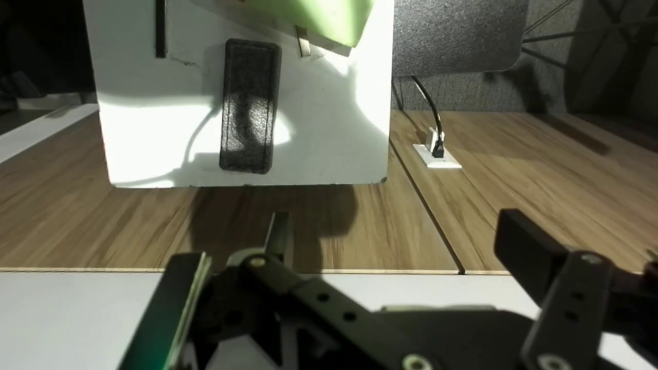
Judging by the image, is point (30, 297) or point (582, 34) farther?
point (582, 34)

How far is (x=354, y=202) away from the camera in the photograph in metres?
0.733

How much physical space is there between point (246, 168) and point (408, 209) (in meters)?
0.399

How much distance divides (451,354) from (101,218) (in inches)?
29.02

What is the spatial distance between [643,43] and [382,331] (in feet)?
5.283

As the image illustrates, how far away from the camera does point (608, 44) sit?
4.069 feet

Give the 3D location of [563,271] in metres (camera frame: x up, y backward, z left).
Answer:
(-0.024, -0.107, -0.067)

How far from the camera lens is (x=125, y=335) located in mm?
438

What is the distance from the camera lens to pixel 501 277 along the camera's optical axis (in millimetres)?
546

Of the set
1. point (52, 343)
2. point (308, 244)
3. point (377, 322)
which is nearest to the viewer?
point (377, 322)

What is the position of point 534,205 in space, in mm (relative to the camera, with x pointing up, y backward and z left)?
(-39, -725, -396)

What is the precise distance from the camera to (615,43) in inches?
48.78

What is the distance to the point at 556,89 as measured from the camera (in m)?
1.305

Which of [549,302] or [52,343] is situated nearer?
[549,302]

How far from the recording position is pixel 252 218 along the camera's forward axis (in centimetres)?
68.5

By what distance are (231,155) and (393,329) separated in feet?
1.117

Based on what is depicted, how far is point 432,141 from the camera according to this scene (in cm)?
97.2

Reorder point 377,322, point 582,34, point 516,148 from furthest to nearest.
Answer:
point 582,34
point 516,148
point 377,322

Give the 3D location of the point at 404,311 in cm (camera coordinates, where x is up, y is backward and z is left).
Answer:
(-3.1, -9.3, -1.9)

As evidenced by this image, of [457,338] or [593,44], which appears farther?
[593,44]

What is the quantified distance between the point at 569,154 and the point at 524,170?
19.1 centimetres

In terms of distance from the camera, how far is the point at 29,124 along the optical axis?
1.131 meters

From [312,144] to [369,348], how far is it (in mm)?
332
